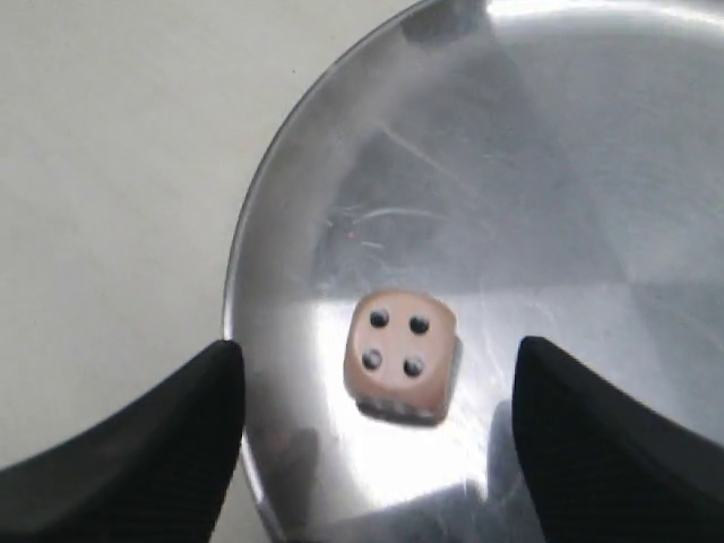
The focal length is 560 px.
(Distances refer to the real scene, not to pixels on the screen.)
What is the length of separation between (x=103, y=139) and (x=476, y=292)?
163 mm

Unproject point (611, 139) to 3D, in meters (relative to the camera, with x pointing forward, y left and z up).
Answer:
(0.197, -0.088, 0.038)

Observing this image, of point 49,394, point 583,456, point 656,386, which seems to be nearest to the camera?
point 583,456

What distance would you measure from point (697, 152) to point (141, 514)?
19.9cm

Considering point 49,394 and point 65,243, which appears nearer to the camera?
point 49,394

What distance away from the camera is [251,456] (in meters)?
0.155

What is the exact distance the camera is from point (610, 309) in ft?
0.563

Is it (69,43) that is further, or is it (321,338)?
(69,43)

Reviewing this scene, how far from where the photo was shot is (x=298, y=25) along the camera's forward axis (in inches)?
10.06

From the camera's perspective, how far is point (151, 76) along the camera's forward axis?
0.249m

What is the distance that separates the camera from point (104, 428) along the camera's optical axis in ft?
0.261

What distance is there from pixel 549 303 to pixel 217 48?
18.3 centimetres

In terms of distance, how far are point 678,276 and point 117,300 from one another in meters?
0.186

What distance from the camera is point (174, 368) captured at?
186 mm

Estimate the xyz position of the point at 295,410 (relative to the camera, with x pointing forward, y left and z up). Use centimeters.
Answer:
(16.4, 1.9, -4.7)

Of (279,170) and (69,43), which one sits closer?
(279,170)

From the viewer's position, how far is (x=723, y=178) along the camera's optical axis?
18.8cm

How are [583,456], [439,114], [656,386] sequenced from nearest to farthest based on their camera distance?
1. [583,456]
2. [656,386]
3. [439,114]

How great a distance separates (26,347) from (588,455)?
0.182m

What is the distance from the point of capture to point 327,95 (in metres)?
0.210

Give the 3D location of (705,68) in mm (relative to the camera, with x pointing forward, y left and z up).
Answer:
(206, -126, 66)

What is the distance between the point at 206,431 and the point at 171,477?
0.051 ft

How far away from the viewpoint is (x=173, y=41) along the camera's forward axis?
25.8 cm
